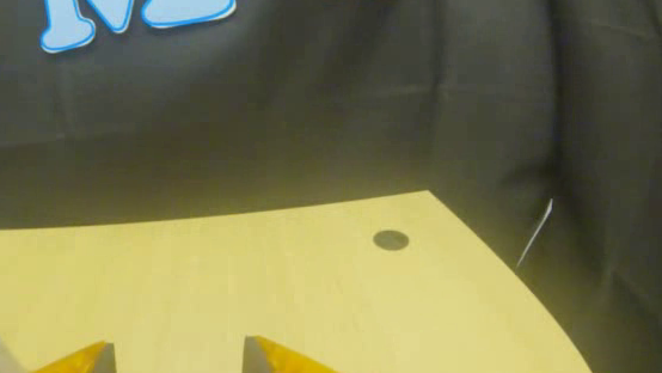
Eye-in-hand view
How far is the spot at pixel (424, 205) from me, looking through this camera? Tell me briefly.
About 0.687 m.
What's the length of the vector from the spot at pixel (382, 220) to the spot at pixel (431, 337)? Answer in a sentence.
That's roughly 0.270 m.
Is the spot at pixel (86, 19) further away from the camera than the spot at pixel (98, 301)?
yes
